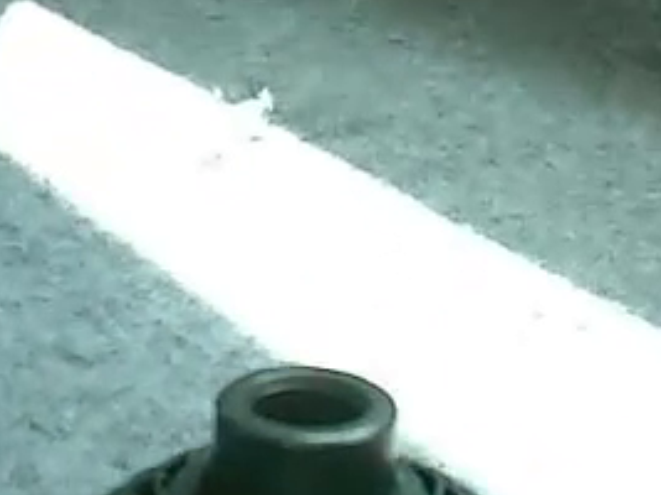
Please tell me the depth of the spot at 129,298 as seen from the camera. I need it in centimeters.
31.4 centimeters
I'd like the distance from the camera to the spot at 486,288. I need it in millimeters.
323 millimeters
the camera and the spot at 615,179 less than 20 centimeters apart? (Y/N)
N
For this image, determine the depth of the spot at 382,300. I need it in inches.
12.5 inches
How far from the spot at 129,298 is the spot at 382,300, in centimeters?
7.1 centimeters
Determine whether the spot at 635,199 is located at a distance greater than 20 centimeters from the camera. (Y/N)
Y
